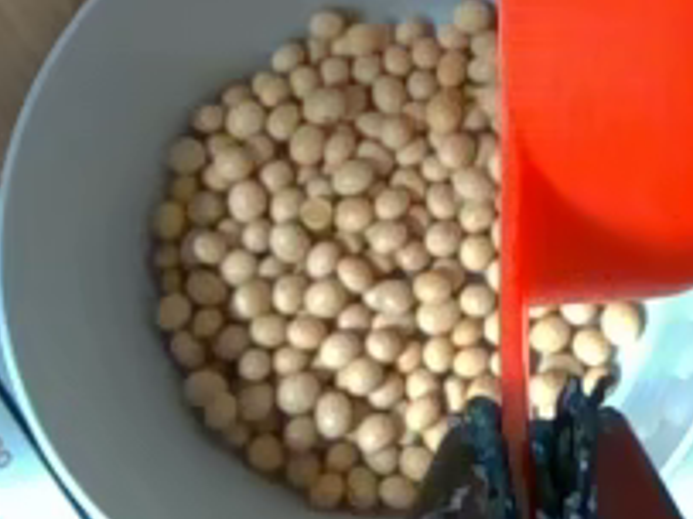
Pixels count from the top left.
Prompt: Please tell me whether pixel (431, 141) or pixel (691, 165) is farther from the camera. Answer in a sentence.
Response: That would be pixel (431, 141).

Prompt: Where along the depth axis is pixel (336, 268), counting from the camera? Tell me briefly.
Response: 20.5 cm, roughly.

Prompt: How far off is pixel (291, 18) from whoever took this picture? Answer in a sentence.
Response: Pixel (291, 18) sits about 21.1 cm away.

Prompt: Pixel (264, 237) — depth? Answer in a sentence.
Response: I'd say 20.8 cm.

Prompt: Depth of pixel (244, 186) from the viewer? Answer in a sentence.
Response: It's about 20.9 cm away.

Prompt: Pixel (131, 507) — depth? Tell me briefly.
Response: 17.9 cm.

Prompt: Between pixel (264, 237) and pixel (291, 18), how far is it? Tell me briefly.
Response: Just about 4.2 cm.

